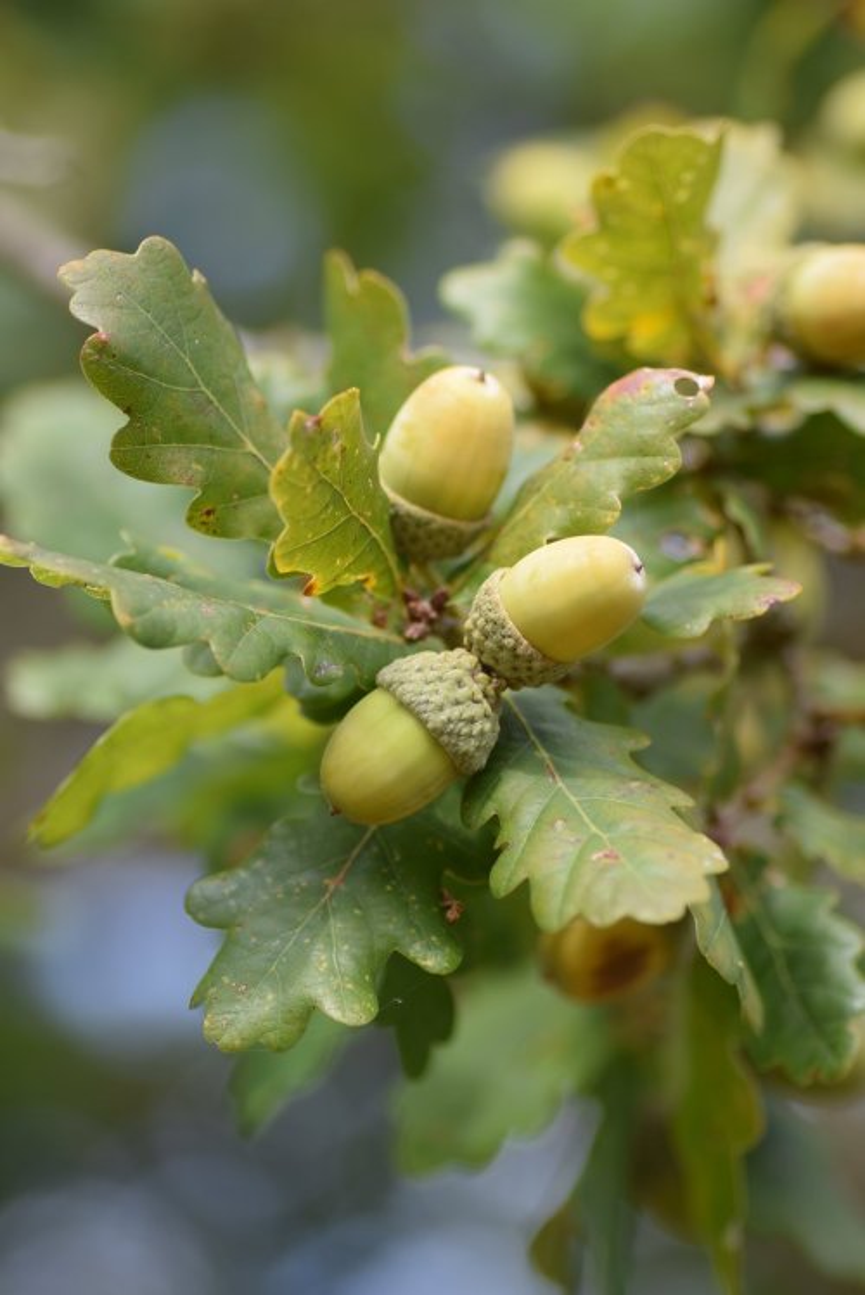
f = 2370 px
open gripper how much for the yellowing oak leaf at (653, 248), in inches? roughly 0.9 inches
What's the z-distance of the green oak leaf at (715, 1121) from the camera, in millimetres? The depth is 379 millimetres.
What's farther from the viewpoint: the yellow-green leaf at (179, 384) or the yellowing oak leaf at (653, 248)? I think the yellowing oak leaf.
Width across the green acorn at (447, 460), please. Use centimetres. It's about 1.7 centimetres across.
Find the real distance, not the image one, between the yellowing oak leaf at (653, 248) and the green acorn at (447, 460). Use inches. Looks like 2.9 inches.
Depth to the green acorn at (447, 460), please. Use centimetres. Close to 32.4 centimetres.
